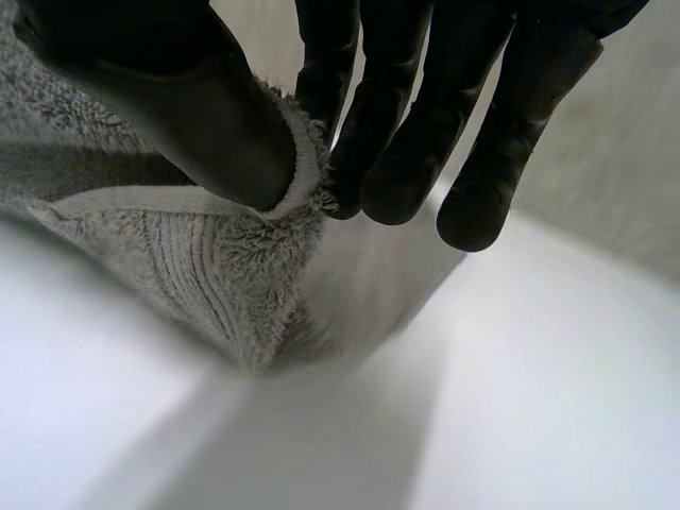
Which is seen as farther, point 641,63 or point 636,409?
point 641,63

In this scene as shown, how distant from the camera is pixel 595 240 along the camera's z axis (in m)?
0.611

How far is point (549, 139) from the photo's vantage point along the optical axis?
58.9 cm

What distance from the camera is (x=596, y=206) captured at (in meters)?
0.596

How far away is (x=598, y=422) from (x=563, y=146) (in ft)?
1.343

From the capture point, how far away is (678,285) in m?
0.589

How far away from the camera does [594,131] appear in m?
0.566

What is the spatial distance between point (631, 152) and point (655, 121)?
1.72 inches

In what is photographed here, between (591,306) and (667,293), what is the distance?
20.1 cm

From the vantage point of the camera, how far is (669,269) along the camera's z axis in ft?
1.926

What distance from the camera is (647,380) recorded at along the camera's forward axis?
37.6 cm

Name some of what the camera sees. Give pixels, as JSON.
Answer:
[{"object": "towel", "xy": [214, 256]}]

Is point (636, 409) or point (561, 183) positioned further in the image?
point (561, 183)

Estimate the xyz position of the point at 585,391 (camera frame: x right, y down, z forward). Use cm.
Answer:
(20.1, 11.3, 33.4)

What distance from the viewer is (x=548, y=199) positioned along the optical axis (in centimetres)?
61.5

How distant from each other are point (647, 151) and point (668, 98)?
0.067m

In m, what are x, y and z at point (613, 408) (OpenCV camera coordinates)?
(0.220, 0.125, 0.329)
